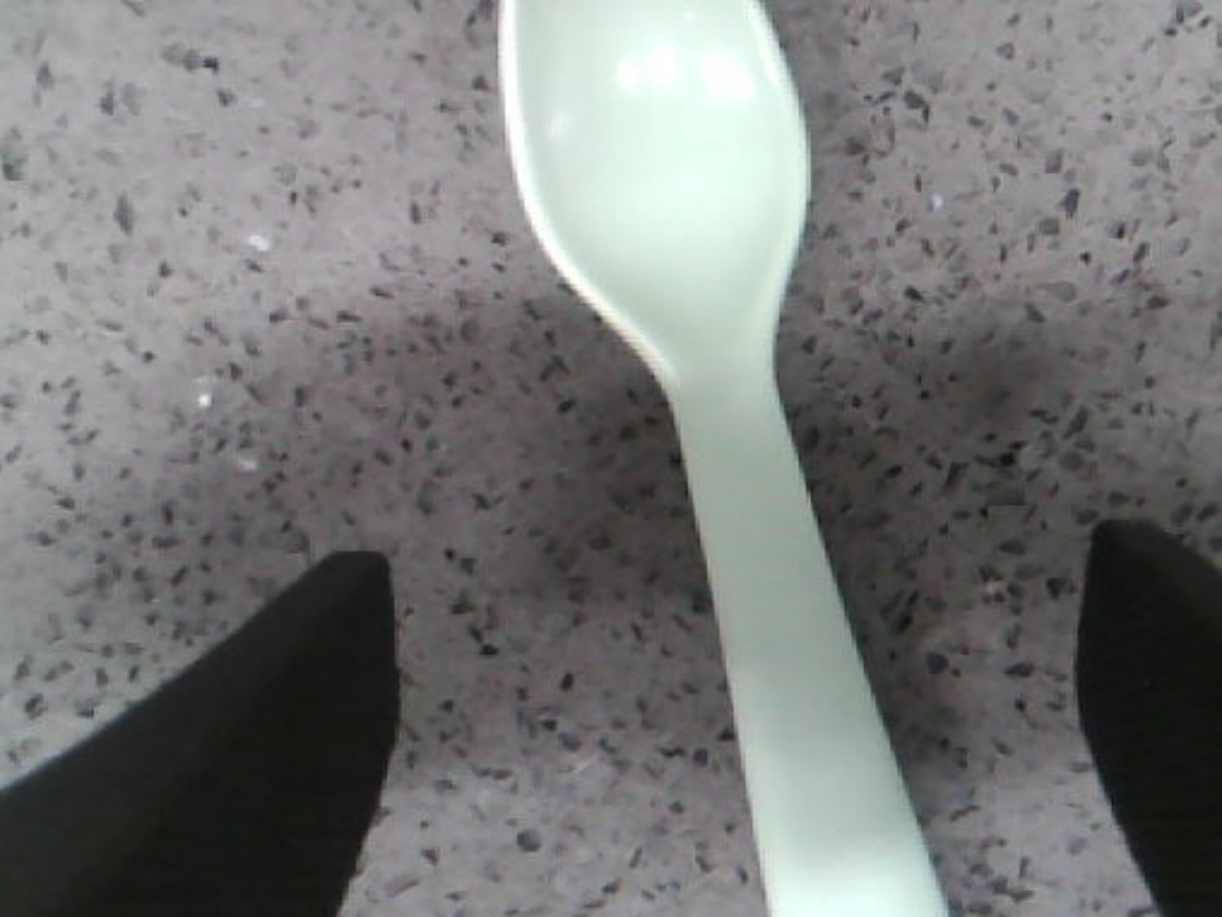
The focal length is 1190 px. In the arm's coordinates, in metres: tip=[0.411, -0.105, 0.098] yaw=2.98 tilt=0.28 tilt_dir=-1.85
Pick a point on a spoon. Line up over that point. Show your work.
Spoon: pixel (650, 99)
Going straight down, the gripper lands at: (724, 557)
Offset right in the picture ≈ -0.010 m
Offset up in the picture ≈ 0.052 m
Picture right, in the arm's axes = (cos(yaw), sin(yaw)) = (cos(2.98), sin(2.98)) = (-0.987, 0.161)
Picture up, in the arm's axes = (-sin(yaw), cos(yaw)) = (-0.161, -0.987)
Move = offset right * picture right + offset up * picture up = -0.010 * (-0.987, 0.161) + 0.052 * (-0.161, -0.987) = (0.001, -0.053) m
Goal = tip + move = (0.411, -0.105) + (0.001, -0.053) = (0.412, -0.158) m
Distance to move = sqrt(0.001^2 + (-0.053)^2) = 0.053 m
Already lined up (within 0.02 m)? 0.053 >= 0.02, so no
